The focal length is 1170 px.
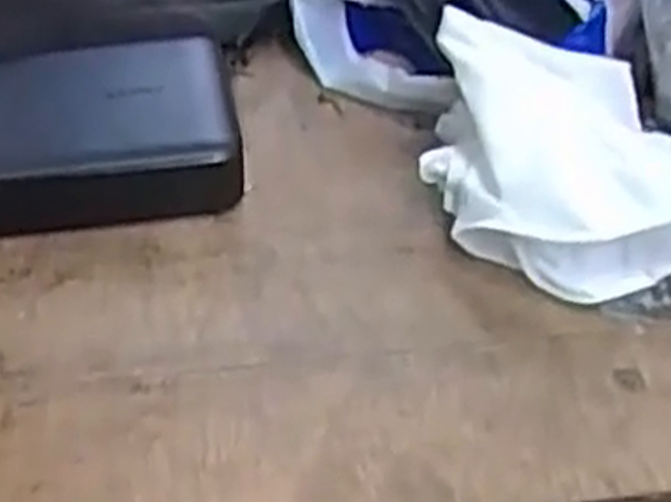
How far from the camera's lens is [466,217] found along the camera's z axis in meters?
0.335

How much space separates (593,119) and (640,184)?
2.3cm

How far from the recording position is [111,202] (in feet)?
1.147

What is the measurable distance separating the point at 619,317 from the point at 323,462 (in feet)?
0.305

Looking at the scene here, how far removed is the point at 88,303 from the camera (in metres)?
0.330

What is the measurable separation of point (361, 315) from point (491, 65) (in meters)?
0.081

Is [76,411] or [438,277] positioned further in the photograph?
[438,277]

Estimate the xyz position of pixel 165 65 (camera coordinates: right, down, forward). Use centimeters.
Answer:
(-5.6, -6.2, 38.5)

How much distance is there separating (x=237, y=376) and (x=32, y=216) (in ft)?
0.294

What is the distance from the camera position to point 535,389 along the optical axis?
0.312 metres

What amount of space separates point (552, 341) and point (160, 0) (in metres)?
0.186

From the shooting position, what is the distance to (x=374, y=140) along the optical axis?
38.8 cm

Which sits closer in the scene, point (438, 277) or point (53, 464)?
point (53, 464)

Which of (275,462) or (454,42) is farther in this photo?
(454,42)

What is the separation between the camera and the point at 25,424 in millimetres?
296

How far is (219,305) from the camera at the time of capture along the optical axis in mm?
332

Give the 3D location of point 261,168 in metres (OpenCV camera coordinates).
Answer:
(-0.024, -0.027, 0.386)

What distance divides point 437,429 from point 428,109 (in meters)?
0.129

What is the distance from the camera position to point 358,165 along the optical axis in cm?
37.9

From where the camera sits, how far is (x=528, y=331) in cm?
32.3

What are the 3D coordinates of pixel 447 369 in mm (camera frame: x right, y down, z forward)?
(29, 31, 311)
